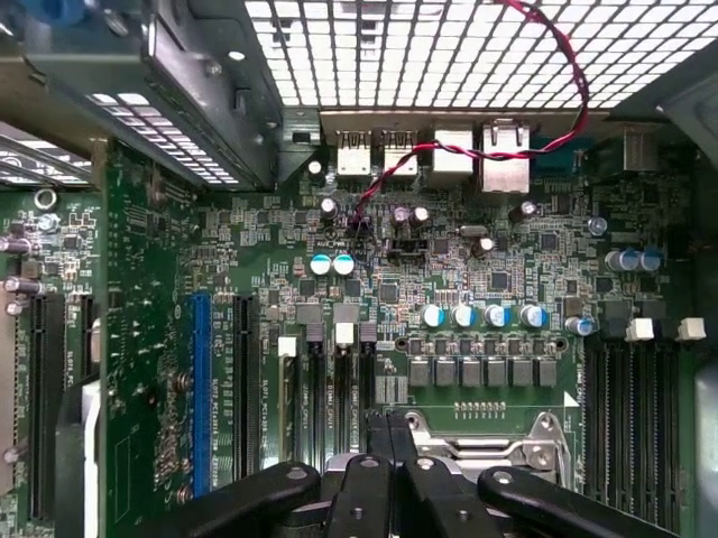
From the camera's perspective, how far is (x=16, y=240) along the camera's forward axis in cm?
17.9

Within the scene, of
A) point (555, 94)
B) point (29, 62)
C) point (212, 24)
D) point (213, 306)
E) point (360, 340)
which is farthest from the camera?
point (213, 306)

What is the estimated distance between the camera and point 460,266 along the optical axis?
185mm

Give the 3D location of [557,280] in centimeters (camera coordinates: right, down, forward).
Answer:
(8.4, 0.1, 18.5)

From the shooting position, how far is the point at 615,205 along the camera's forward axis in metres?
0.185

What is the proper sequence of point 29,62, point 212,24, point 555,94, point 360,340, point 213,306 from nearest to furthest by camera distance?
point 29,62 < point 212,24 < point 555,94 < point 360,340 < point 213,306

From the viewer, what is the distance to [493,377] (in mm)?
178

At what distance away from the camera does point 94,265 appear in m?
0.185

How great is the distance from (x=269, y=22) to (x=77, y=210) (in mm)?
134

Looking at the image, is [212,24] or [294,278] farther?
[294,278]

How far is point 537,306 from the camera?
17.6 centimetres

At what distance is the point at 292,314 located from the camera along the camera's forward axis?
0.185 meters

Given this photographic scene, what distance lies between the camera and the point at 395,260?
185mm

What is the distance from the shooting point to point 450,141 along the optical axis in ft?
0.515

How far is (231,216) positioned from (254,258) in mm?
20

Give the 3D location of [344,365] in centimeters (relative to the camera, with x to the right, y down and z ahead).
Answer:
(-0.5, 3.6, 18.0)

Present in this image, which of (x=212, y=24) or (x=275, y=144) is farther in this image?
(x=275, y=144)

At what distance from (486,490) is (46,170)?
0.178 meters

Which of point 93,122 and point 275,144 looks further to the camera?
point 275,144

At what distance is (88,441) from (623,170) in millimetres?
192

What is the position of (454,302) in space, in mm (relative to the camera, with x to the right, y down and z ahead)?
(41, 10, 185)

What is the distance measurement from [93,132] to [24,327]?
0.386 feet

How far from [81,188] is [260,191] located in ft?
0.246
